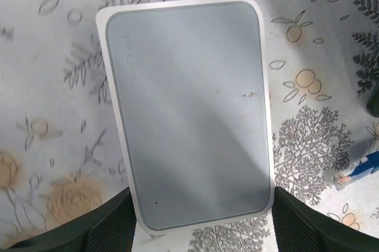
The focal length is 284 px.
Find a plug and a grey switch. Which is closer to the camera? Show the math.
Plug: pixel (352, 176), depth ≈ 16.7 cm
Grey switch: pixel (191, 112), depth ≈ 12.7 cm
Comparison: 12.7 < 16.7
Answer: grey switch
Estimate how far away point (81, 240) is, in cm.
7.9
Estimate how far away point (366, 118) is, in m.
0.165
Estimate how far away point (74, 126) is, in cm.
14.0
